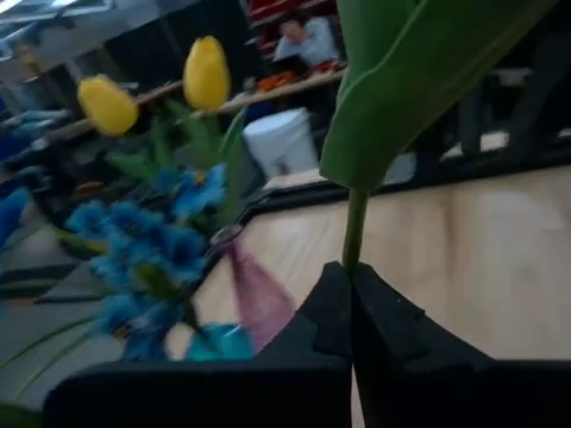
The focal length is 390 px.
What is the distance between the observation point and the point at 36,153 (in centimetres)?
352.4

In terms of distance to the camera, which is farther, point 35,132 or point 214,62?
point 35,132

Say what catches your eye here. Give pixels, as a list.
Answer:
- stem (353,232)

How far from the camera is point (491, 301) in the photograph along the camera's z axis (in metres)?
0.391

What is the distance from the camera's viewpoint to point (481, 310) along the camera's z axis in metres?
0.387

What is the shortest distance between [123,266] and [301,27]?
303.8cm

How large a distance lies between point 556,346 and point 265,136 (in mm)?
2482

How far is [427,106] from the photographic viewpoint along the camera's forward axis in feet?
0.276

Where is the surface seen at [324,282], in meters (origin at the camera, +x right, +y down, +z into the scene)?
(0.009, 0.016, 0.091)

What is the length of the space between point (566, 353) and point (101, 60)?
5.288 m

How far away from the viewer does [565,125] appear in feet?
0.681

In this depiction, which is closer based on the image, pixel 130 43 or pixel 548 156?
pixel 548 156

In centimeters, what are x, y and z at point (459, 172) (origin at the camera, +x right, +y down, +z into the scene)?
(29.2, -6.9, 62.0)

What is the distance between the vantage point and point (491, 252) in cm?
45.5

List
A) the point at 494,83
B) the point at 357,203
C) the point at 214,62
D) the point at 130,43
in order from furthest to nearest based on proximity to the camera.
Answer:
1. the point at 130,43
2. the point at 214,62
3. the point at 494,83
4. the point at 357,203

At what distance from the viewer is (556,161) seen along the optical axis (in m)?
0.556

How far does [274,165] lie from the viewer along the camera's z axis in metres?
2.813

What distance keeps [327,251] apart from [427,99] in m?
0.523
